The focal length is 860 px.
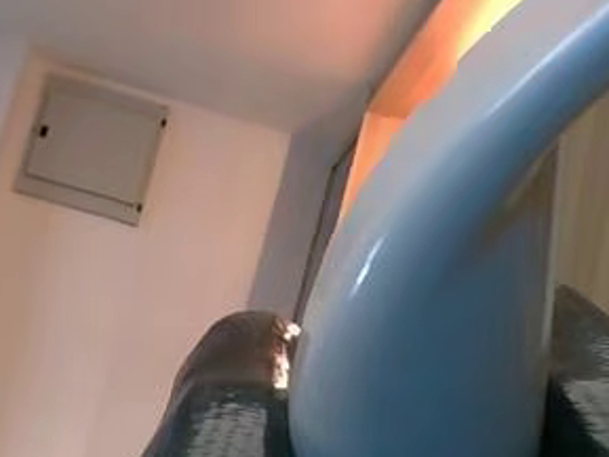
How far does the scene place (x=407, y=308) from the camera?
0.061 m

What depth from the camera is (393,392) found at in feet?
0.204

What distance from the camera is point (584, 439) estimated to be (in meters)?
0.064

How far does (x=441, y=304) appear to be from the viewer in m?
0.061
